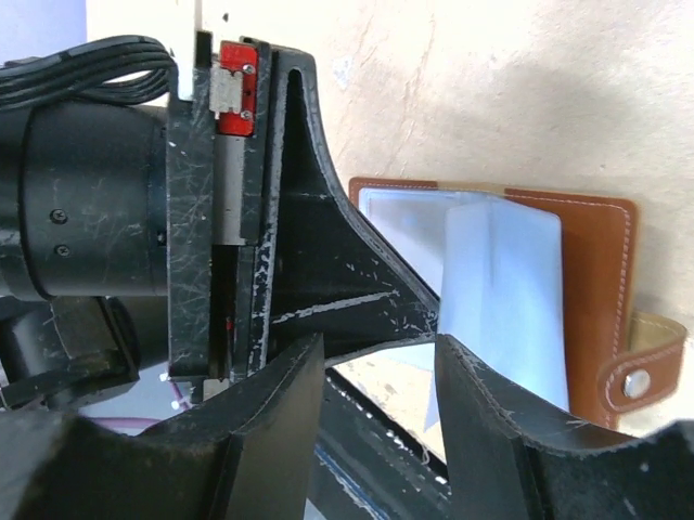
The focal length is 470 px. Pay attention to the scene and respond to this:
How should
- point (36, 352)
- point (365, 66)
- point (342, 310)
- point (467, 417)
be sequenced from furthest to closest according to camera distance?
point (36, 352)
point (365, 66)
point (342, 310)
point (467, 417)

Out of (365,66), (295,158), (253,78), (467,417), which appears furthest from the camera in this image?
(365,66)

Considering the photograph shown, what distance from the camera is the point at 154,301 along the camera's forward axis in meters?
0.37

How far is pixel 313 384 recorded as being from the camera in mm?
119

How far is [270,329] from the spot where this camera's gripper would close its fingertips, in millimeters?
35

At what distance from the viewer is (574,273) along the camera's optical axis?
16.9cm

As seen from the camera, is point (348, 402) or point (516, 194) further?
point (348, 402)

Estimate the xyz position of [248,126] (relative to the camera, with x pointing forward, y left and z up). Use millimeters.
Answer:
(115, 23, 32)

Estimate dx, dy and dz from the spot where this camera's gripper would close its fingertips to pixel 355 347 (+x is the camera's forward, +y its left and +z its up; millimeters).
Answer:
(23, 6, -3)

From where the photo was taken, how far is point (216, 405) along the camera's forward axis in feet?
0.28

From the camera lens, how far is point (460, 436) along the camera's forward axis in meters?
0.09

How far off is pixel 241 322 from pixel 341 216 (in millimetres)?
44

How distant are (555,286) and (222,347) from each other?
4.49 inches

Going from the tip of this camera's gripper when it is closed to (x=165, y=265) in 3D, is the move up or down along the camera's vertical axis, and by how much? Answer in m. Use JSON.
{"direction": "up", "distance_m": 0.027}

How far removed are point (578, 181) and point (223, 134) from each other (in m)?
0.14

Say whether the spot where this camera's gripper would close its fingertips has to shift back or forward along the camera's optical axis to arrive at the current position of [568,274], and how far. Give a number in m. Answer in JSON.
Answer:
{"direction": "forward", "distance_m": 0.022}

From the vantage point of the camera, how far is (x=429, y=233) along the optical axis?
0.23 metres

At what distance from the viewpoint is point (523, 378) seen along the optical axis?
175 mm

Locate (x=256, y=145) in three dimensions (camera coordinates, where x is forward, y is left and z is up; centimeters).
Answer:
(11.8, 2.2, 2.8)

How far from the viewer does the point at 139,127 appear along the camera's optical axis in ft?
0.41

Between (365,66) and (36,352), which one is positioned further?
(36,352)

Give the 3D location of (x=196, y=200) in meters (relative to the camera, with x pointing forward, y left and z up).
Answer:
(0.115, 0.035, 0.014)

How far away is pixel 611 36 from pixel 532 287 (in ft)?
0.32

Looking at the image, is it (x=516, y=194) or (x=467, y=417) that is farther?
(x=516, y=194)

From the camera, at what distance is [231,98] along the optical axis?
0.11 metres
